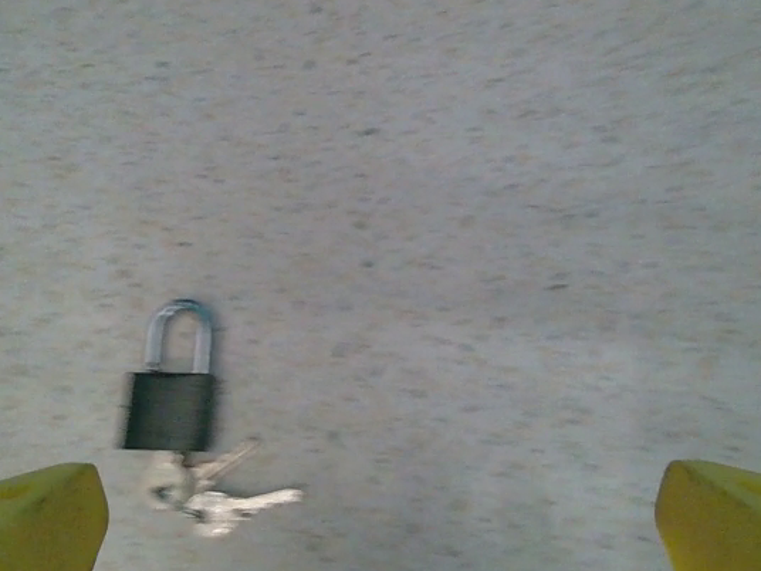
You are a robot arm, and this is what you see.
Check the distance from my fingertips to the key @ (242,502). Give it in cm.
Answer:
12.4cm
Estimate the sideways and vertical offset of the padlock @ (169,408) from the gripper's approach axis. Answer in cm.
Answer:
7.6cm to the left, 5.8cm down
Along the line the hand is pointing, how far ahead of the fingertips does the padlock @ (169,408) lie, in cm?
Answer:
9.4cm
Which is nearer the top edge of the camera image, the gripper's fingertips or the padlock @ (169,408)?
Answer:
the padlock @ (169,408)
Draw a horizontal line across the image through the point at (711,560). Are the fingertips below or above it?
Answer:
above
